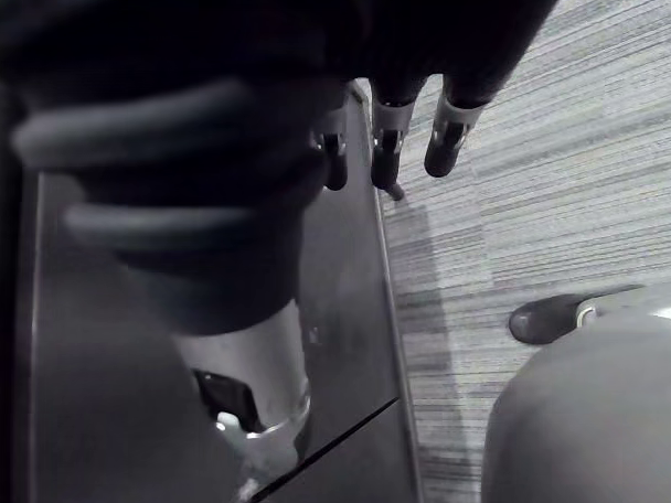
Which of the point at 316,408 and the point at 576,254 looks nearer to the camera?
the point at 316,408

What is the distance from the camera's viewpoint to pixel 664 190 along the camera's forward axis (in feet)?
1.651

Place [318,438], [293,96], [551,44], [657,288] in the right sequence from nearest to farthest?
[293,96] → [318,438] → [657,288] → [551,44]

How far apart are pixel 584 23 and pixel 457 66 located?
76.8 cm

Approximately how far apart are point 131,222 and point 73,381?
121mm

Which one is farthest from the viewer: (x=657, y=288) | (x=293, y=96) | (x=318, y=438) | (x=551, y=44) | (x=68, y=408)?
(x=551, y=44)

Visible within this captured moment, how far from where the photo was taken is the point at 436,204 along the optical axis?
67.7cm

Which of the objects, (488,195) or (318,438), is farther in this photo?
(488,195)

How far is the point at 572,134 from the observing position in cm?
58.0

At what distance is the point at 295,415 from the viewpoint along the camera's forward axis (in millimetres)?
86

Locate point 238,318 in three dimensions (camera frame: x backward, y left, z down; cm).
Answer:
(-6.2, 1.8, 1.3)

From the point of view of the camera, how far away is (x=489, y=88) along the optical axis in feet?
0.304

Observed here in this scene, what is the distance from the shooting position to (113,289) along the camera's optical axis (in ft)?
0.487

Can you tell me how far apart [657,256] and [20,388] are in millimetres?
702

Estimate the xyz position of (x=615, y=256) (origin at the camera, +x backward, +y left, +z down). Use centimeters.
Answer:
(-51.8, -43.4, 0.8)

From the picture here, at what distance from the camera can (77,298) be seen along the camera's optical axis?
137mm

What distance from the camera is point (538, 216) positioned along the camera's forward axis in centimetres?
58.3

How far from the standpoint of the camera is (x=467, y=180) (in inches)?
25.83

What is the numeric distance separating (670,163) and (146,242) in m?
0.714

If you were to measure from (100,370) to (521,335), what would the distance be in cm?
58.9

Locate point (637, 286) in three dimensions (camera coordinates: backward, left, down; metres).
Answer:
(-0.499, -0.454, 0.053)

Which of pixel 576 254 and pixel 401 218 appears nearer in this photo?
pixel 576 254

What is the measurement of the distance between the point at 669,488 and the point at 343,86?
0.169 m
